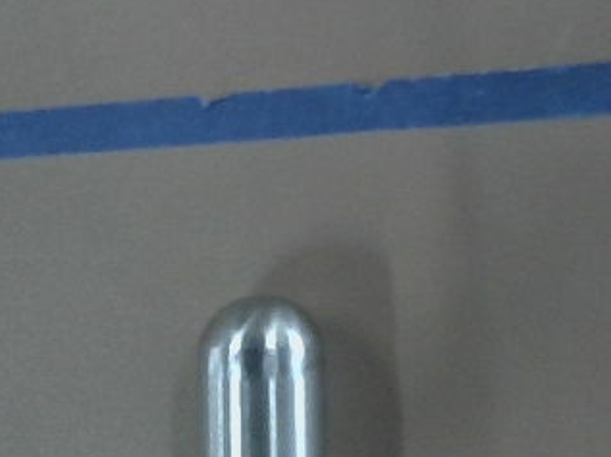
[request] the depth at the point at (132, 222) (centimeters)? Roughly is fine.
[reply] The depth is 20 cm.
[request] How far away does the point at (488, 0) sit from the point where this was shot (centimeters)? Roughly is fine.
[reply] It's 19 cm away.
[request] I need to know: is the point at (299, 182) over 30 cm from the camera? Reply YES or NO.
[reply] NO
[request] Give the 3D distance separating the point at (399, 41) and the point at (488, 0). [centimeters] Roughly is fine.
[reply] It's about 2 cm.
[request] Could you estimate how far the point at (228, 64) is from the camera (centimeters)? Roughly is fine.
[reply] 19 cm.
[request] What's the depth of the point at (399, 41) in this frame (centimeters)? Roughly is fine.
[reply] It's 19 cm away.
